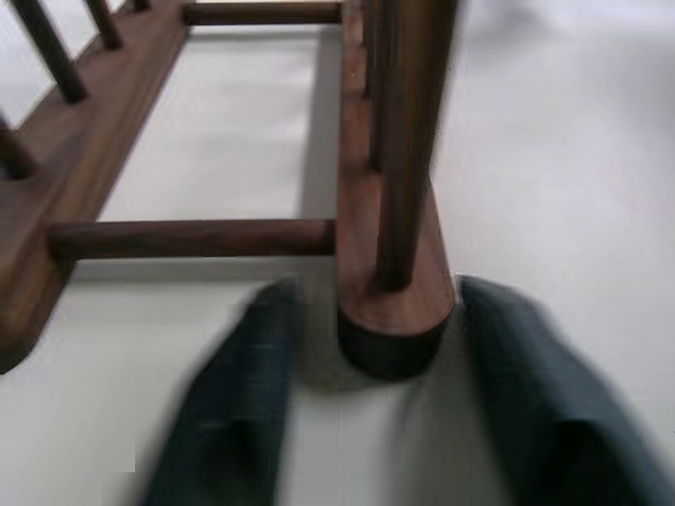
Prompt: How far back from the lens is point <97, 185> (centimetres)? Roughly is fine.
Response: 13 cm

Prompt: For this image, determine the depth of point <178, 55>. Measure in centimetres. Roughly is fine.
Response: 20 cm

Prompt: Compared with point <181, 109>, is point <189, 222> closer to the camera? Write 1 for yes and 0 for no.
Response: 1

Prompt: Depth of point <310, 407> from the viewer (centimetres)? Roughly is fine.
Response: 9 cm

